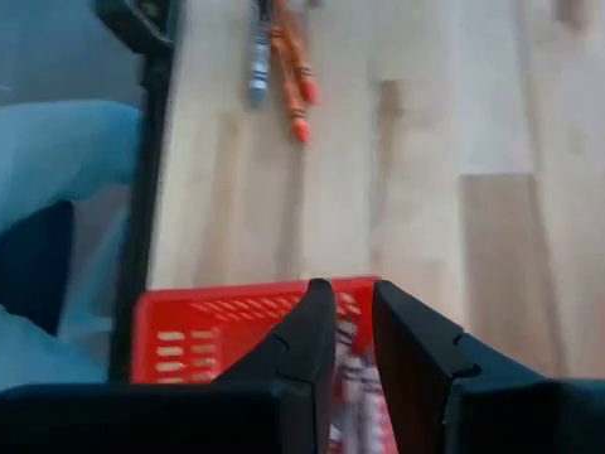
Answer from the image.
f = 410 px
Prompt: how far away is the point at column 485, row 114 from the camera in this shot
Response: Roughly 22.6 cm.

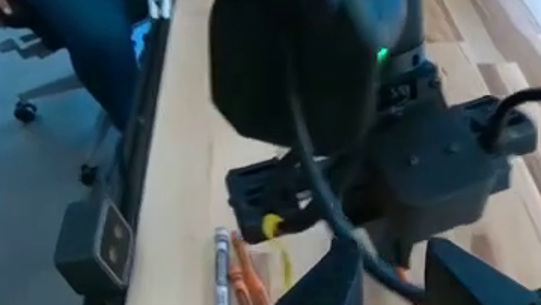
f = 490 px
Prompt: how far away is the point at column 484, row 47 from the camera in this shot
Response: Roughly 50.4 cm.

